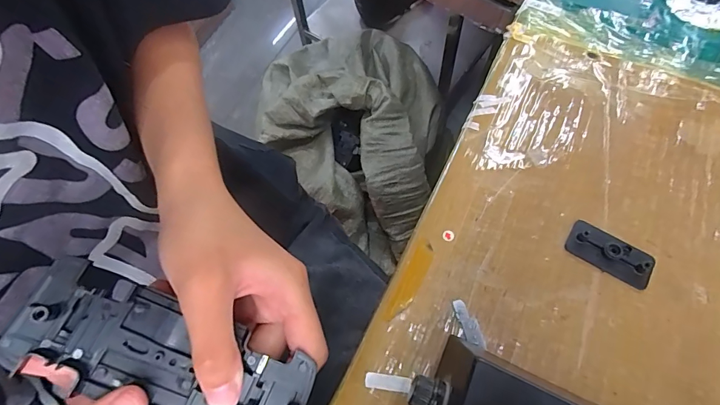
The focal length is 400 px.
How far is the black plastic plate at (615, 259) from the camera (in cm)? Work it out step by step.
Endpoints: (568, 234), (651, 277)
Actual size ≈ 4.8 cm
Size in pixels = √((651 − 568)² + (277 − 234)²) = 93 px
Distance from the camera = focal length × actual size ÷ size in pixels = 400 × 4.8 ÷ 93 = 20.6 cm
